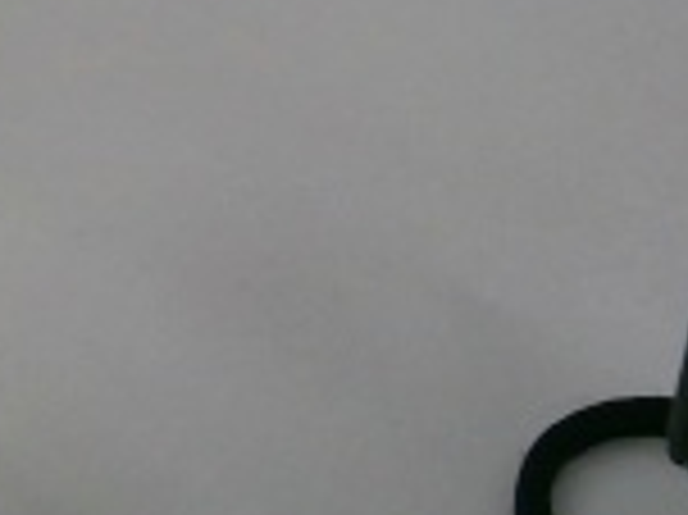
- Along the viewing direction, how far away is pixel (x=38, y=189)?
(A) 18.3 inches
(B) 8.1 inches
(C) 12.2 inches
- B
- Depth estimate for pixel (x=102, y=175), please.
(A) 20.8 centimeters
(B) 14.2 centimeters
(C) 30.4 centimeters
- A
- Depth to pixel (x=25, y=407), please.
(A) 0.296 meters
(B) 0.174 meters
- B
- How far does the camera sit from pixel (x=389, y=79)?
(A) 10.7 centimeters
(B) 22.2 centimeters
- B
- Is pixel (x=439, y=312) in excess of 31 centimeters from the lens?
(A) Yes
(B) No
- B
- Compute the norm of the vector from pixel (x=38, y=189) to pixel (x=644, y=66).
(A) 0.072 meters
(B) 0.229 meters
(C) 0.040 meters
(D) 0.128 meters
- D
